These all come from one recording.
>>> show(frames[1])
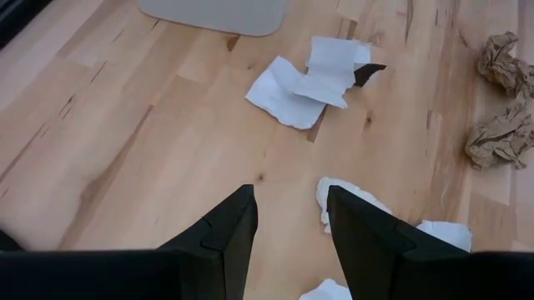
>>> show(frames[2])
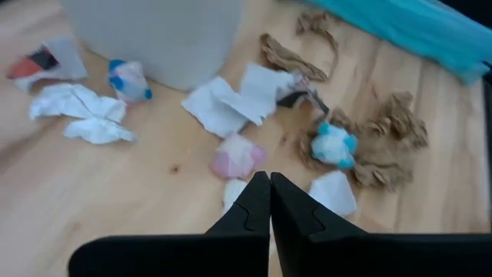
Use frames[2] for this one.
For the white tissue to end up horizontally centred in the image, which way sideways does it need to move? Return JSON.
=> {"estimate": "right"}
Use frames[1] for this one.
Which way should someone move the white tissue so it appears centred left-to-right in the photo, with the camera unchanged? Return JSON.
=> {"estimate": "left"}
